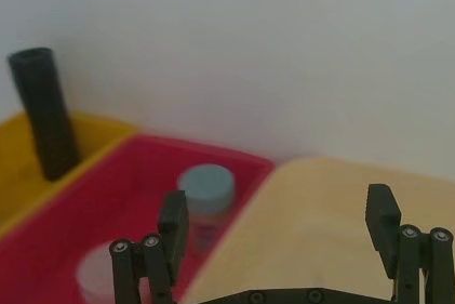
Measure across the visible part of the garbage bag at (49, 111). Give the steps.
Actual size ≈ 4.5 cm
Edges: (27, 118), (66, 107)
Size in pixels = sqrt((66 - 27)^2 + (118 - 107)^2) = 41 px
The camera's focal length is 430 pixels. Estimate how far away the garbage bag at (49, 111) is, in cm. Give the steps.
Depth = focal length * actual size / size in pixels = 430 * 4.5 / 41 = 47.2 cm
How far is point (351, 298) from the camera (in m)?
0.114
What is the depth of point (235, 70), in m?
0.431
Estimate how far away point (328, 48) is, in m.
0.375
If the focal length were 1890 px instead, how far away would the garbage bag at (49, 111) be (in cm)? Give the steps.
Depth = focal length * actual size / size in pixels = 1890 * 4.5 / 41 = 207.4 cm
